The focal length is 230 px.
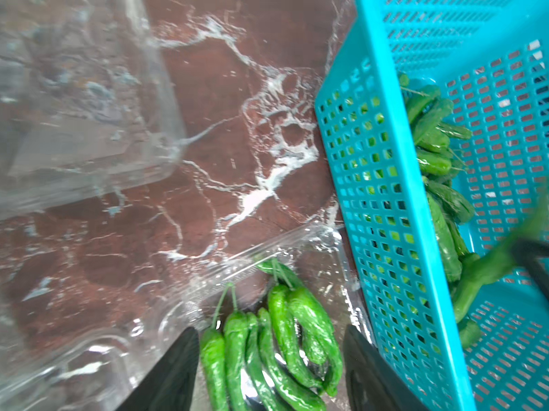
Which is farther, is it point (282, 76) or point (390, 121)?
point (282, 76)

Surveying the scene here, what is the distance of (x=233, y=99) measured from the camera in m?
0.198

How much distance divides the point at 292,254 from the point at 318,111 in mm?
128

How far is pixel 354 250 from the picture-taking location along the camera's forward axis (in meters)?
0.228

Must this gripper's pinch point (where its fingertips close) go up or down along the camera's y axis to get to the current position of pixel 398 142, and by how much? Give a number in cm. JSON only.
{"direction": "up", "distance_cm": 8.2}

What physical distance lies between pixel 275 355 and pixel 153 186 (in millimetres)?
161

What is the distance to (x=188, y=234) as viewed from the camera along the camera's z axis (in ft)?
0.583

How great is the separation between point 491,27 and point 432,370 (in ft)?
1.020

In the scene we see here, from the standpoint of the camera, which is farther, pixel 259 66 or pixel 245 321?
pixel 259 66

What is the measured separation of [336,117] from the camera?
0.192m

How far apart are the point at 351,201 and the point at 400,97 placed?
3.79 inches

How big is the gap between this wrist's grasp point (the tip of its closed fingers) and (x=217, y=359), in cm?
9.8

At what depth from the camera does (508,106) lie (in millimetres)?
259

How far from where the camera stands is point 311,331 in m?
0.181

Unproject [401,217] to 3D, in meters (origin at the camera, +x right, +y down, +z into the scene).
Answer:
(0.083, 0.007, 0.153)

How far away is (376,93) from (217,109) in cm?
12.1

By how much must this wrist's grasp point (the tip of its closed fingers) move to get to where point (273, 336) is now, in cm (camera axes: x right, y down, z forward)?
(0.1, 5.3, 9.9)

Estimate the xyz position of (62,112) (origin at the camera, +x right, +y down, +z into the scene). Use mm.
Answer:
(-141, -58, 150)

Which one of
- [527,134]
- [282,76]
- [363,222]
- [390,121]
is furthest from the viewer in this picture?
[527,134]

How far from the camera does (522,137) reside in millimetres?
257

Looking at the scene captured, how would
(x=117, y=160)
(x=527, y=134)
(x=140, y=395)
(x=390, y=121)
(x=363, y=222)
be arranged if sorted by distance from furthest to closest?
1. (x=527, y=134)
2. (x=363, y=222)
3. (x=117, y=160)
4. (x=390, y=121)
5. (x=140, y=395)

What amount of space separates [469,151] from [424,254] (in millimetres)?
251

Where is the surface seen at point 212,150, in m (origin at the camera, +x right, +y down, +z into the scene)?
(-0.051, -0.042, 0.188)

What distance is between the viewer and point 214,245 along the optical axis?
0.185 meters

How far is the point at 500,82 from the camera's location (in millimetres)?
260

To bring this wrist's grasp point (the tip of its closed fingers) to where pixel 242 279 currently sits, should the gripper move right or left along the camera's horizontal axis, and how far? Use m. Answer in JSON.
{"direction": "left", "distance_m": 0.025}
